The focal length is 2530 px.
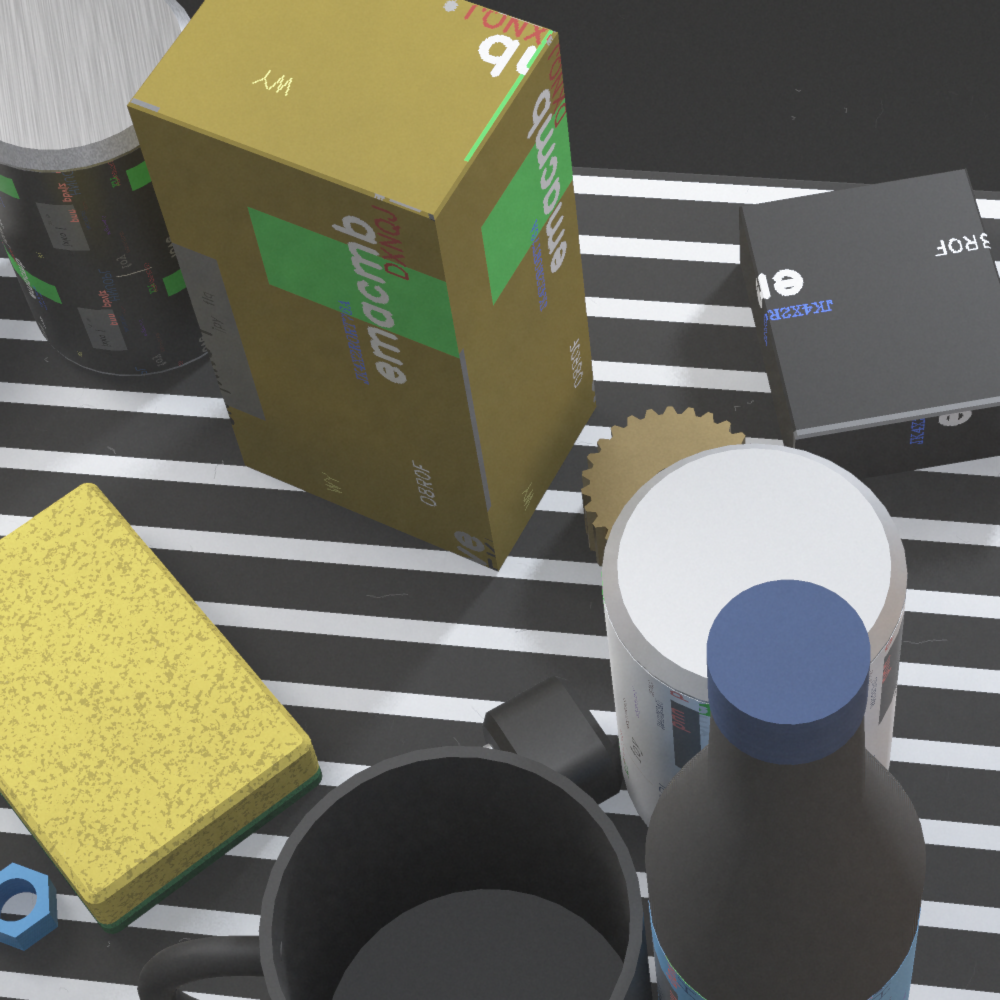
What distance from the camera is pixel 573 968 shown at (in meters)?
0.676

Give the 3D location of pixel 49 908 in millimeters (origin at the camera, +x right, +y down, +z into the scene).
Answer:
(-123, 112, 692)

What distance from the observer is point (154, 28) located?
2.365ft

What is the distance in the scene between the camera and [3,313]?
2.662 ft

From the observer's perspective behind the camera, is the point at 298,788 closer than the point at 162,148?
No

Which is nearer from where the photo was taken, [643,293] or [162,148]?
[162,148]

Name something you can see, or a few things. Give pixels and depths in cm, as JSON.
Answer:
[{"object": "can", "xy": [89, 184], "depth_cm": 70.9}, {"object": "bottle", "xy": [785, 820], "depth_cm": 49.2}]

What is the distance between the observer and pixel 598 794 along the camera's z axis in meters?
0.691

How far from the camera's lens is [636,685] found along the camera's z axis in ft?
2.034

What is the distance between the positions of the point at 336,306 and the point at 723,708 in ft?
0.752

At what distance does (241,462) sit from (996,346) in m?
0.229

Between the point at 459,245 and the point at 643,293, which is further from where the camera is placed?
the point at 643,293

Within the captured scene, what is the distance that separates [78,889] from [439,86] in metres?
0.236

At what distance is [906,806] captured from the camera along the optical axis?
21.11 inches

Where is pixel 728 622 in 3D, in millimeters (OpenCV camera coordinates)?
(42, 23, 469)

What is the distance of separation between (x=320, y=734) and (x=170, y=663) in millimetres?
48

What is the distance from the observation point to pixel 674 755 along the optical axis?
63.5cm

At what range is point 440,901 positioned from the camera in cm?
68.9
